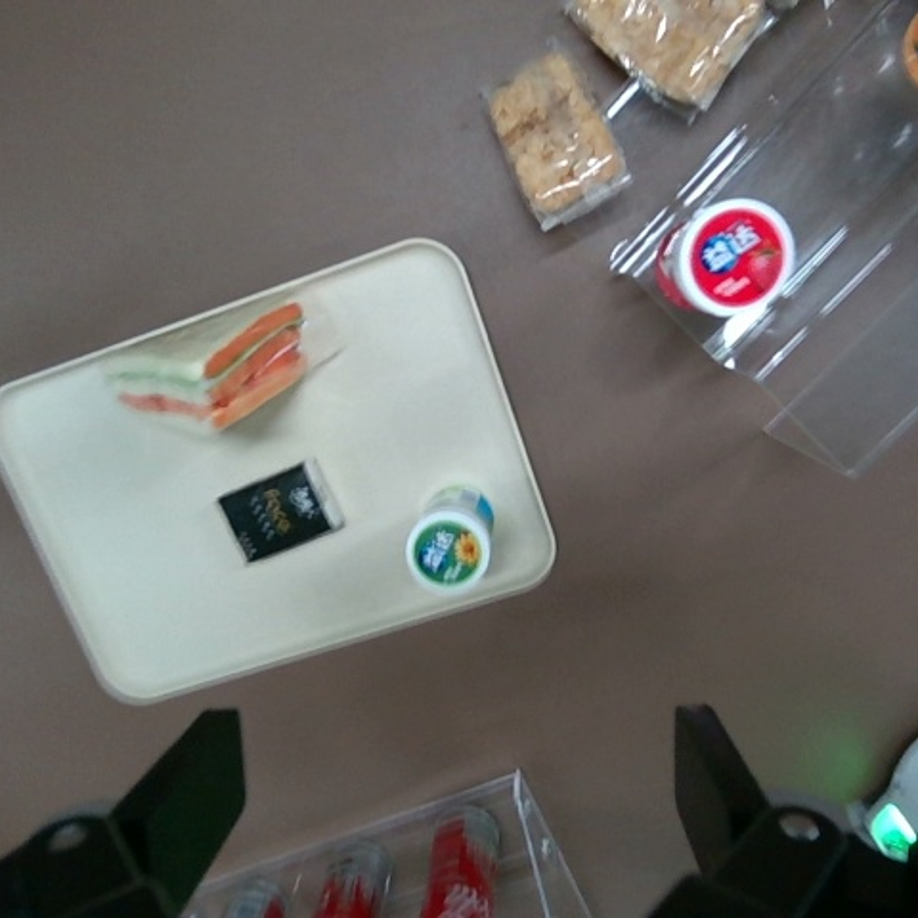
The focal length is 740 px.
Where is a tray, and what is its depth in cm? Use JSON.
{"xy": [402, 419], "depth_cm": 53.9}
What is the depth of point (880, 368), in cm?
52.2
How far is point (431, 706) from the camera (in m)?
0.587
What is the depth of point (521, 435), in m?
0.540
